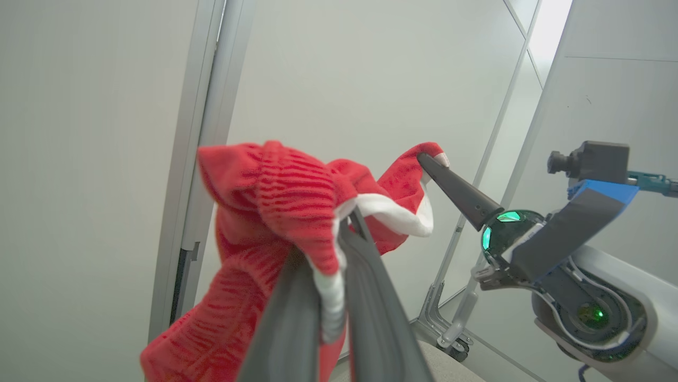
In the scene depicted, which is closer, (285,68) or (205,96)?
(205,96)

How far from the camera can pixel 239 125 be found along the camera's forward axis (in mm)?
374

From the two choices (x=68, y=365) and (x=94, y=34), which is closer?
(x=94, y=34)

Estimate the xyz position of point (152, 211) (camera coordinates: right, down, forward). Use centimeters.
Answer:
(-24.8, 3.5, 33.7)

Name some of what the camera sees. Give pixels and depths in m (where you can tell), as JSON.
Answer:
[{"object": "metal frame post", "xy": [214, 106], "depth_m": 0.344}, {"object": "garment", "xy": [275, 212]}]

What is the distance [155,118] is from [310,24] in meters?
0.256

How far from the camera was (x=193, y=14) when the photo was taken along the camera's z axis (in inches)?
11.77

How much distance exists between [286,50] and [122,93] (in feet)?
0.704

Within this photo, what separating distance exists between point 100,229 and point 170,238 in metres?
0.081

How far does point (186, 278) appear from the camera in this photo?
40.4cm

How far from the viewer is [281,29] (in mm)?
365

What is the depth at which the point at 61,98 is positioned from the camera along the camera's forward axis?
0.249m

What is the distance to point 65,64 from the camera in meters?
0.243

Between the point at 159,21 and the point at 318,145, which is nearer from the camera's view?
the point at 159,21

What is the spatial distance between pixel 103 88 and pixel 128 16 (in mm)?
82

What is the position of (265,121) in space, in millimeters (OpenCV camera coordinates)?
(-113, -96, 396)

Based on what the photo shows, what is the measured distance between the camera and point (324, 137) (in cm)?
48.3

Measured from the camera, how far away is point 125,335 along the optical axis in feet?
1.187
